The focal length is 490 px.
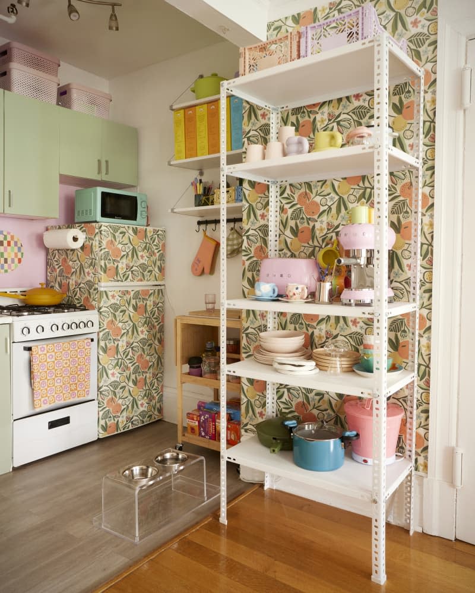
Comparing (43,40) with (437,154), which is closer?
(437,154)

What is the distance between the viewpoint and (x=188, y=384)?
368 centimetres

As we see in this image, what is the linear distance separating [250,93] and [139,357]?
6.68 feet

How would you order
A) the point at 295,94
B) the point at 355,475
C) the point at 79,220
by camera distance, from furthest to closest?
the point at 79,220, the point at 295,94, the point at 355,475

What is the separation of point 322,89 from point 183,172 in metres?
1.59

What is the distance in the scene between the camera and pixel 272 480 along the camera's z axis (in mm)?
2611

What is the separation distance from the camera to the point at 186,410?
3.67 metres

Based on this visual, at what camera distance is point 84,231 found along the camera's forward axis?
334 centimetres

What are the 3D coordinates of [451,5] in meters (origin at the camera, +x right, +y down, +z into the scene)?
(0.86, -1.17, 1.99)

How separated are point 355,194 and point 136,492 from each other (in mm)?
1642

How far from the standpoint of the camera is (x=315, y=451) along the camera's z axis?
1.99 m

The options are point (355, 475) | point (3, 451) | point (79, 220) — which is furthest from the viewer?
point (79, 220)

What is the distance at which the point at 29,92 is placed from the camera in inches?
128

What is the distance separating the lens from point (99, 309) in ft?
10.8

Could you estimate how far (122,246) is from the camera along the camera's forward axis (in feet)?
11.2

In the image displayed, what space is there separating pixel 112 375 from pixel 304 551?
1.83 meters

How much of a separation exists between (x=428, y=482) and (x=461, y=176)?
51.6 inches

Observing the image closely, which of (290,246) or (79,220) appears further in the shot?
(79,220)

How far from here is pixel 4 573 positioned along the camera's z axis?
1886 mm

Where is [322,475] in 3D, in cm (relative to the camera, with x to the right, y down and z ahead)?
(34, 71, 196)

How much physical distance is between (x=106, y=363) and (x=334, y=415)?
5.42ft

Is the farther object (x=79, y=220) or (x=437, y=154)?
(x=79, y=220)

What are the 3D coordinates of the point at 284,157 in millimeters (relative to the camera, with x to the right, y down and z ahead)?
(194, -572, 2027)
